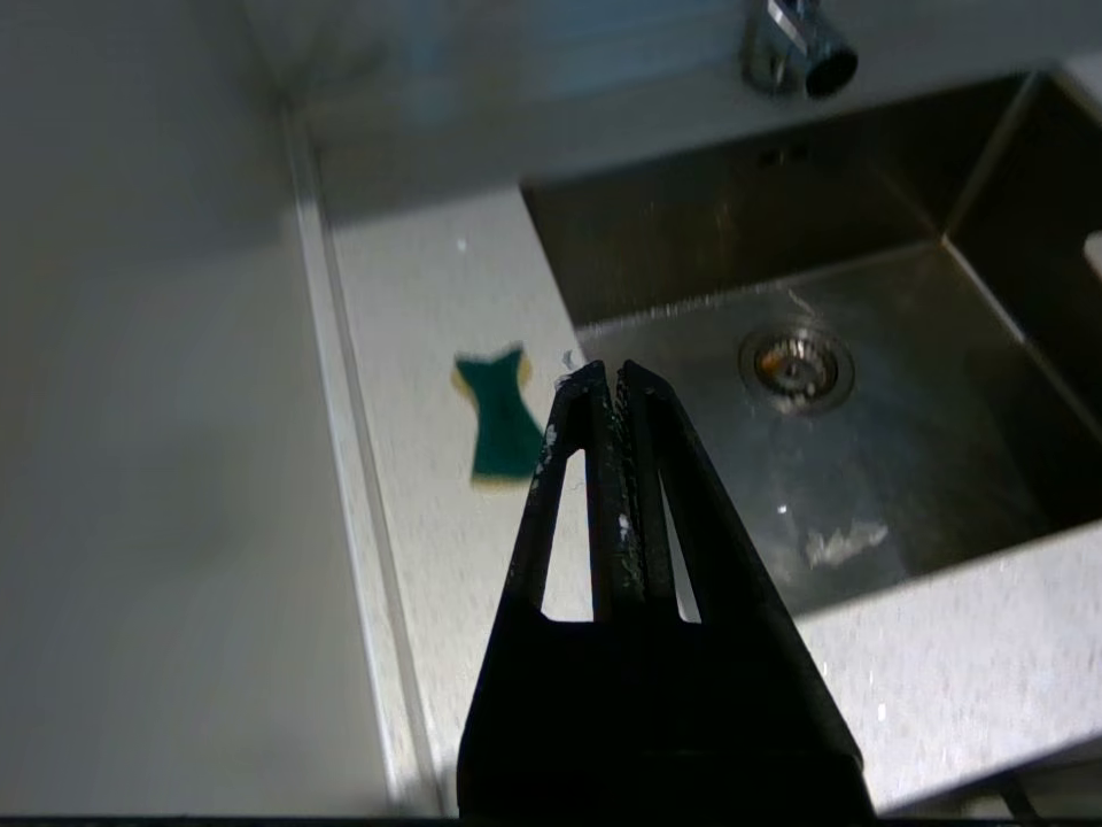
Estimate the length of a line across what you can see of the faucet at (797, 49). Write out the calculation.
Physical size ≈ 9.1 cm
Edges: (743, 49), (851, 49)
Size in the image = 851 − 743 = 108 px
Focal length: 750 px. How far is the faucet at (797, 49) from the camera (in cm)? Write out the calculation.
Distance from the camera = focal length × physical size ÷ size in the image = 750 × 9.1 ÷ 108 = 63.2 cm
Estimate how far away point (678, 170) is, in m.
0.643
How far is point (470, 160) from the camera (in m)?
0.612
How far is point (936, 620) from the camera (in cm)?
41.8
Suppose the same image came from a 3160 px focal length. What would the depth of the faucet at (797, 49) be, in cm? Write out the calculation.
Distance from the camera = focal length × physical size ÷ size in the image = 3160 × 9.1 ÷ 108 = 266.3 cm
